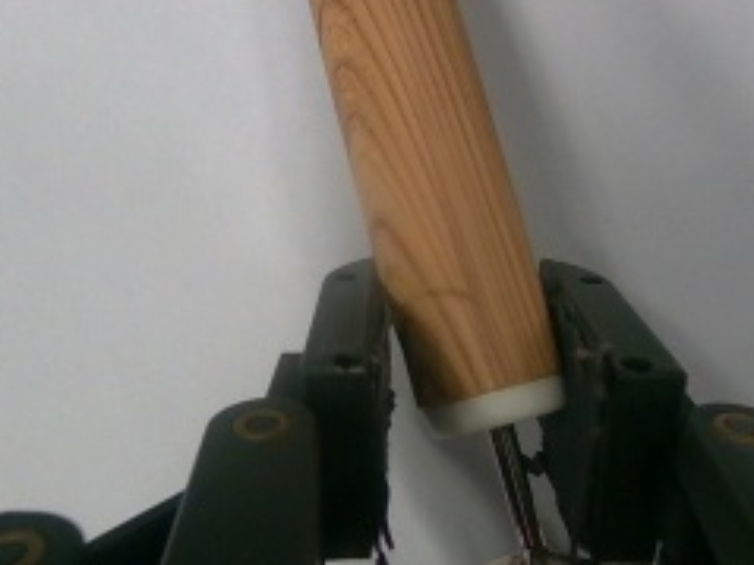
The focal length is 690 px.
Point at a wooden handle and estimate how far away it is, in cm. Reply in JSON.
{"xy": [411, 102], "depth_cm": 9.4}
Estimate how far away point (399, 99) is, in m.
0.094
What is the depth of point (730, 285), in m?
0.120
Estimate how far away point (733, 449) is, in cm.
6.8
